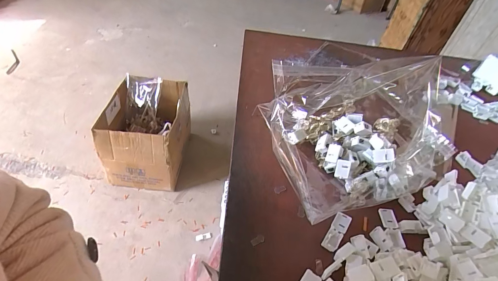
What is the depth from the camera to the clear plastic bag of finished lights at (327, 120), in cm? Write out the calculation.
Edge pixels: (261, 115), (441, 58)
Real span parallel to the image plane ≈ 26.6 cm
Span in pixels = √((441 − 261)² + (115 − 58)²) = 189 px
Focal length ≈ 290 px
Depth = focal length × real span ÷ span in pixels = 290 × 26.6 ÷ 189 = 40.8 cm
